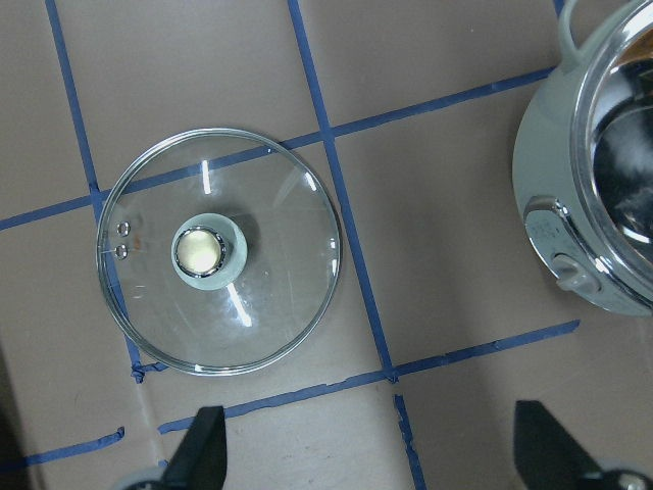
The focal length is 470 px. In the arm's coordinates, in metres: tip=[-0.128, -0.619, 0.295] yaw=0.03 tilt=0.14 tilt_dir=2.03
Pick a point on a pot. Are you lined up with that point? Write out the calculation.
Pot: at (584, 147)
Spot straight below the gripper: (360, 313)
Offset right in the picture: about 0.154 m
Offset up in the picture: about 0.128 m
Picture right, in the arm's axes = (cos(yaw), sin(yaw)) = (cos(0.03), sin(0.03)) = (1.000, 0.030)
Picture up, in the arm's axes = (-sin(yaw), cos(yaw)) = (-0.030, 1.000)
Move = offset right * picture right + offset up * picture up = 0.154 * (1.000, 0.030) + 0.128 * (-0.030, 1.000) = (0.150, 0.133) m
Goal = tip + move = (-0.128, -0.619) + (0.150, 0.133) = (0.022, -0.486) m
Distance to move = sqrt(0.150^2 + 0.133^2) = 0.200 m
Lined up (within 0.02 m)? 0.200 >= 0.02, so no
